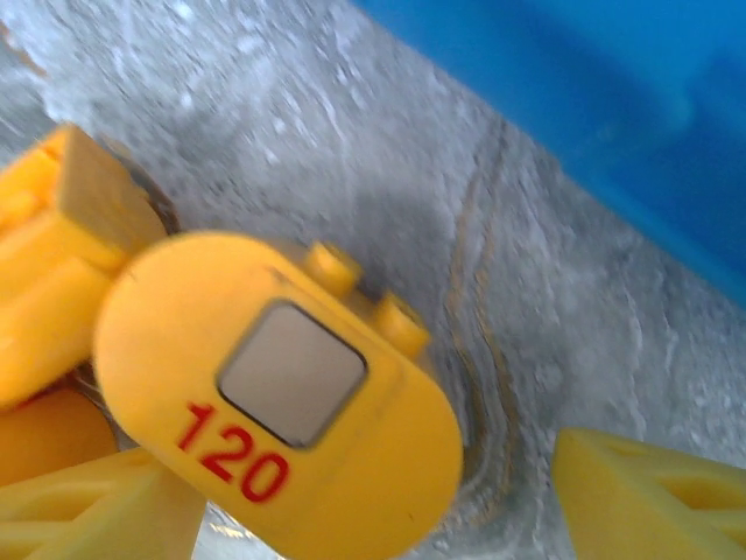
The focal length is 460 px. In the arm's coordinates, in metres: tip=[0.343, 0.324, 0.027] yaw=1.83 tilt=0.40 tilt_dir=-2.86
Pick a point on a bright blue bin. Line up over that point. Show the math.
Bright blue bin: pixel (627, 86)
Where the gripper would land: (379, 453)
Offset right in the image ≈ 0.028 m
Offset up in the image ≈ 0.057 m
Image right, in the arm's axes = (cos(yaw), sin(yaw)) = (cos(1.83), sin(1.83)) = (-0.256, 0.967)
Image up, in the arm's axes = (-sin(yaw), cos(yaw)) = (-0.967, -0.256)
Move = offset right × image right + offset up × image up = 0.028 × (-0.256, 0.967) + 0.057 × (-0.967, -0.256) = (-0.062, 0.012) m
Target = tip + move = (0.343, 0.324) + (-0.062, 0.012) = (0.281, 0.336) m
Length of the move = √((-0.062)² + 0.012²) = 0.063 m
Lined up before moving (within 0.02 m)? 0.063 ≥ 0.02, so no
